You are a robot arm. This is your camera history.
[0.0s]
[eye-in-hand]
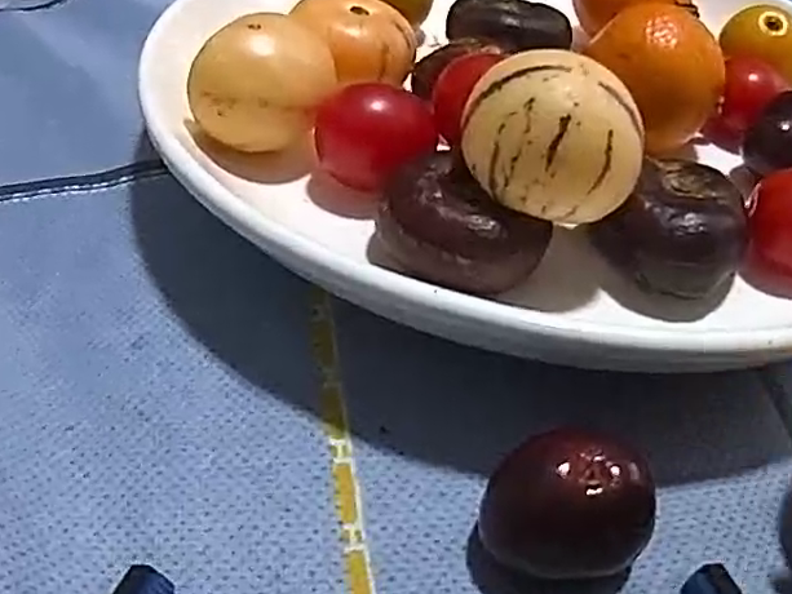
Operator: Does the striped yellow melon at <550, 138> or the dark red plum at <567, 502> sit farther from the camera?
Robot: striped yellow melon
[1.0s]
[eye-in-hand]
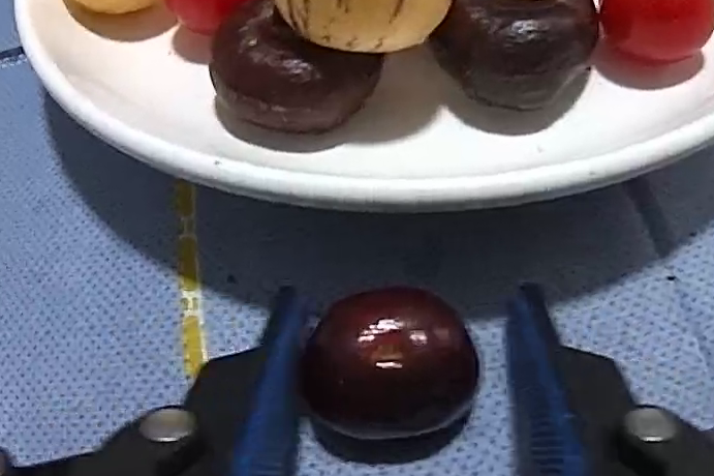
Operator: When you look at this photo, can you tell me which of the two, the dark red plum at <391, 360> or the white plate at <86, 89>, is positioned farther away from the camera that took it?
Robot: white plate
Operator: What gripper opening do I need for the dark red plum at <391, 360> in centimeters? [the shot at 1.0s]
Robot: 3.1
